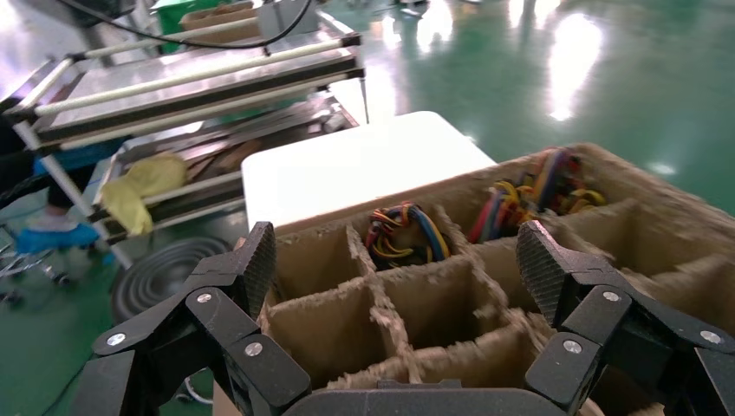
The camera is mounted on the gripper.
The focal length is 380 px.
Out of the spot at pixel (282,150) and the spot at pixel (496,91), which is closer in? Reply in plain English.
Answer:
The spot at pixel (282,150) sits closer.
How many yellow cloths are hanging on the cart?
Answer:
Just one.
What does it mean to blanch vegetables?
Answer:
Boil them briefly, then cool them in ice water.
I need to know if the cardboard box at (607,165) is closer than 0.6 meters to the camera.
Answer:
Yes.
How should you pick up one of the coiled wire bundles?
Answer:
Grip the whole coil gently from above and lift it straight up so no loose wire snags on the cardboard dividers.
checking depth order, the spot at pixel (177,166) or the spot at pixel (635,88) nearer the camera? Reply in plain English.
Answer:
The spot at pixel (177,166) is the nearer one.
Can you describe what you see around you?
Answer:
My two black gripper fingers are over a cardboard box split into compartments, a few of which hold colorful wires. Behind it are a plain white surface and a metal-framed cart with shelves holding assorted items. The floor is shiny and green, with bright lights reflecting off it.
